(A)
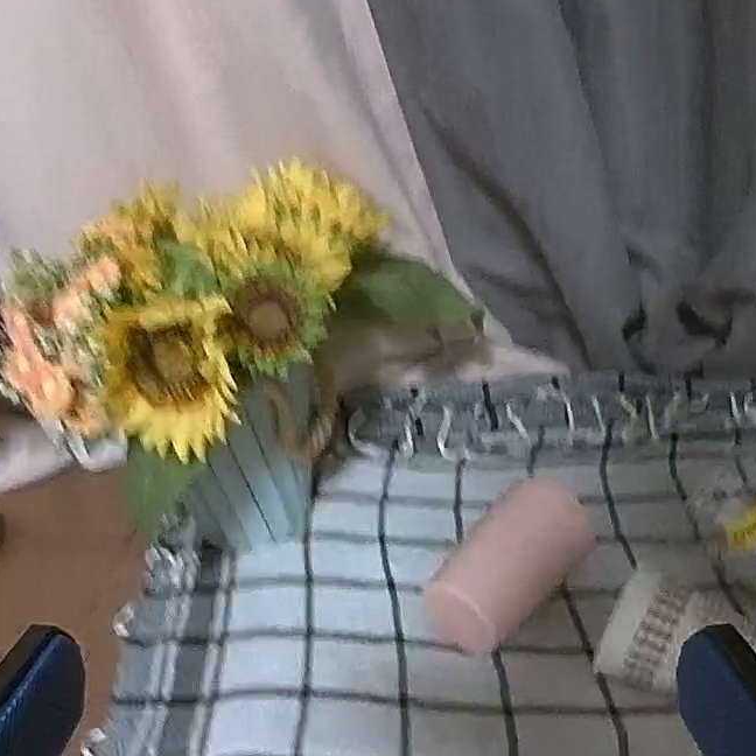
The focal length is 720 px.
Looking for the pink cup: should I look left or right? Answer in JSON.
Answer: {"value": "right"}
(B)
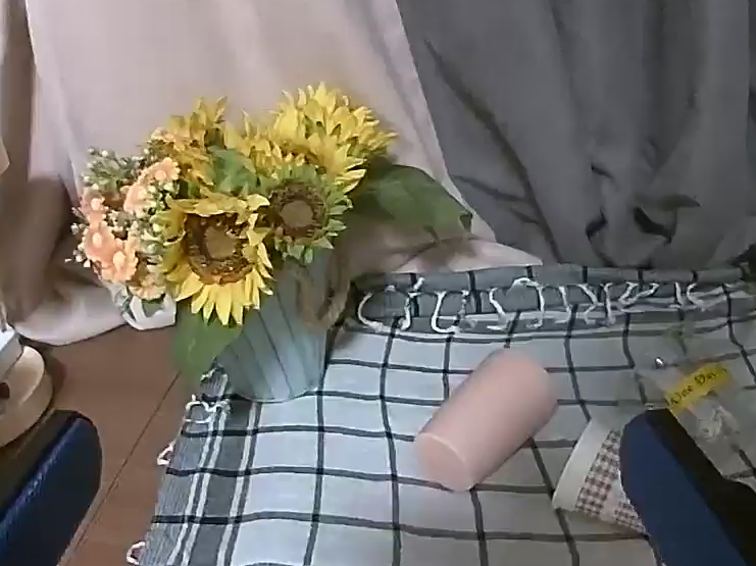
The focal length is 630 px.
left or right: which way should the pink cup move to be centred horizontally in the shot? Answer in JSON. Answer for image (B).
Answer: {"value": "left"}
